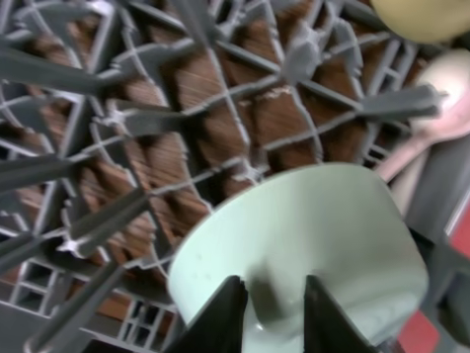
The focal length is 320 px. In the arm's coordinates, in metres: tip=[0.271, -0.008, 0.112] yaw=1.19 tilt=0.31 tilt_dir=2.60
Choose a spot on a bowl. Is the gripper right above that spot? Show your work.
Bowl: pixel (303, 227)
Where the gripper would land: (271, 285)
Gap right in the picture: about 0.011 m
Gap up in the picture: about 0.016 m
Picture right, in the arm's axes = (cos(yaw), sin(yaw)) = (cos(1.19), sin(1.19)) = (0.372, 0.928)
Picture up, in the arm's axes = (-sin(yaw), cos(yaw)) = (-0.928, 0.372)
Move = gap right * picture right + gap up * picture up = 0.011 * (0.372, 0.928) + 0.016 * (-0.928, 0.372) = (-0.011, 0.016) m
New position = tip + move = (0.271, -0.008) + (-0.011, 0.016) = (0.260, 0.008) m
Distance to move = sqrt((-0.011)^2 + 0.016^2) = 0.019 m
Lined up (within 0.02 m)? 0.019 < 0.02, so yes
